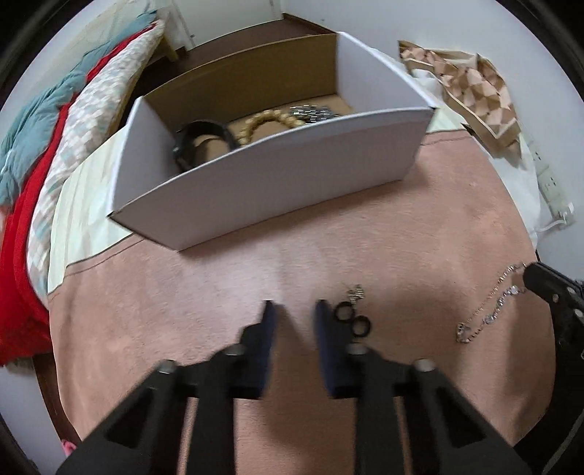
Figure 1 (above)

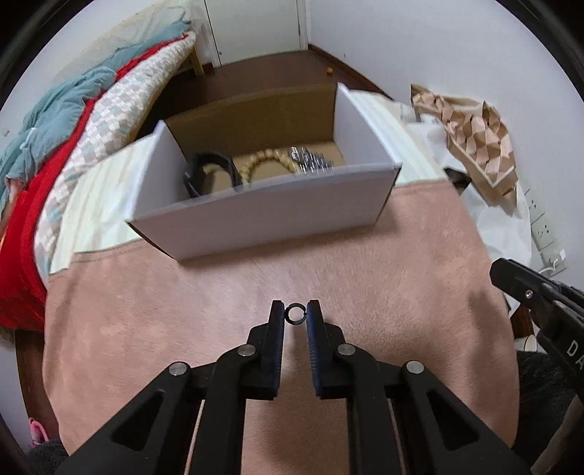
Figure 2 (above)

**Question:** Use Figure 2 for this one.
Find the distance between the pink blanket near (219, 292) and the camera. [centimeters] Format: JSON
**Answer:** {"answer_cm": 16.7}

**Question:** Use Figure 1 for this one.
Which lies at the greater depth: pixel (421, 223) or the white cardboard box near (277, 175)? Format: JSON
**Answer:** {"answer": "pixel (421, 223)"}

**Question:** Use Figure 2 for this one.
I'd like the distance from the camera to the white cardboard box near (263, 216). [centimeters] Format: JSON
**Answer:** {"answer_cm": 14.5}

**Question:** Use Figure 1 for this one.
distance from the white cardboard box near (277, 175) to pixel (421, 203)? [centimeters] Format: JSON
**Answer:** {"answer_cm": 10.6}

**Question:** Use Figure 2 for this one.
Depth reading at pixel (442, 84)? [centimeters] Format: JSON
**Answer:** {"answer_cm": 55.0}

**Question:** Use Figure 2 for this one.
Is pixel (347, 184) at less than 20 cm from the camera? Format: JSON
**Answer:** {"answer": true}

